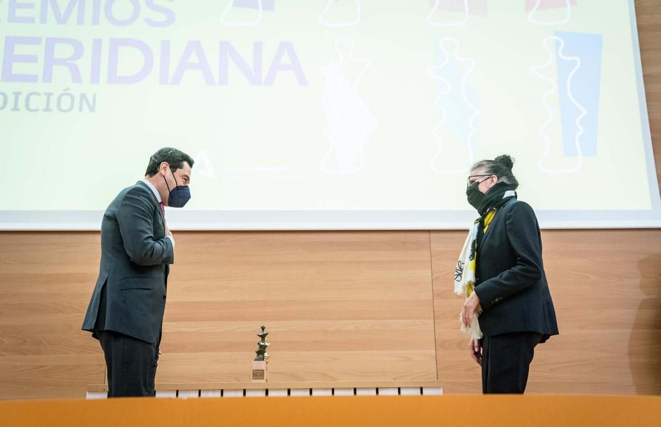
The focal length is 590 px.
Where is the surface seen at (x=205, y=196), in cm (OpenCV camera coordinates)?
(-66, -9, 311)

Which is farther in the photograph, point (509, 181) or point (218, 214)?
point (218, 214)

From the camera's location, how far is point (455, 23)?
11.1 feet

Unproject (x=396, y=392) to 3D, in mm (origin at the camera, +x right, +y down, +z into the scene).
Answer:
(296, 803, 2662)

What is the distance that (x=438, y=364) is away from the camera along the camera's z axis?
3068 mm

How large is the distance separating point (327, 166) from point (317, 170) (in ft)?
0.19

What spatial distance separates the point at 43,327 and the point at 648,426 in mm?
2778

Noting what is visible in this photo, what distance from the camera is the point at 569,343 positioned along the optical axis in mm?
3131

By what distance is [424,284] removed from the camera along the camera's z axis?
315 cm

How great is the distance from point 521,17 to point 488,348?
2.18 metres

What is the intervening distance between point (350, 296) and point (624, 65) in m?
2.06

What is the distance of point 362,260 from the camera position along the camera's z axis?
3.16m

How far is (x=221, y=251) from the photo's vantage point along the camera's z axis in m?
3.14

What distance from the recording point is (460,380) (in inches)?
120

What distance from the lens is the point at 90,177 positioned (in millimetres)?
3082

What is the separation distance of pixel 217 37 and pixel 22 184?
1287mm

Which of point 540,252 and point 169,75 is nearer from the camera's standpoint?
point 540,252

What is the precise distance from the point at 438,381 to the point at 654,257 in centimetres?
156

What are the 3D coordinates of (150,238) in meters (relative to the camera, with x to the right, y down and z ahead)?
(-0.61, 0.08, 2.00)

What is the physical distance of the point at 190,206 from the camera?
10.2 ft
